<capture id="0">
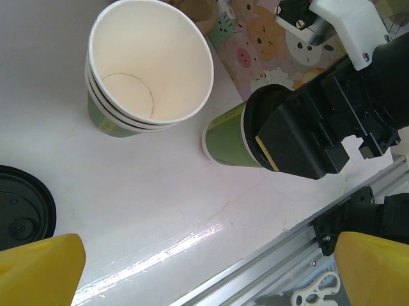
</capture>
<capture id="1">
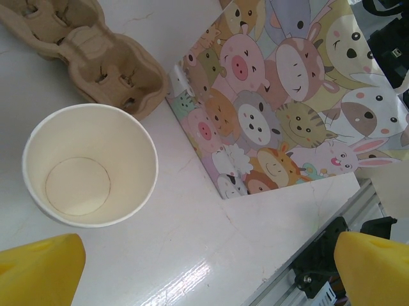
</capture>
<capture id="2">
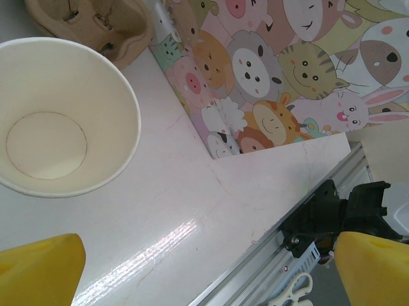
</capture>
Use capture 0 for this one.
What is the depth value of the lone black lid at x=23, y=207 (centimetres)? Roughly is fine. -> Around 21 cm.
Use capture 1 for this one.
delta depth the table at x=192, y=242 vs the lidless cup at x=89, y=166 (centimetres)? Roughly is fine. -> Around 8 cm.
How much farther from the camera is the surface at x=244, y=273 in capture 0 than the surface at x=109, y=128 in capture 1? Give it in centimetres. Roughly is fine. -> 15 cm.
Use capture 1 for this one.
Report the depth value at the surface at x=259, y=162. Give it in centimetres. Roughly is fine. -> Around 30 cm.
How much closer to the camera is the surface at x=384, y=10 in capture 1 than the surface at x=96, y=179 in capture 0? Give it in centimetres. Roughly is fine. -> 6 cm.
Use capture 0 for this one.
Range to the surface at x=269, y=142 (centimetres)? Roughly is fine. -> Around 20 cm.
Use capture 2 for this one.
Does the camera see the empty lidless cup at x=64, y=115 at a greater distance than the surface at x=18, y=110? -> Yep.
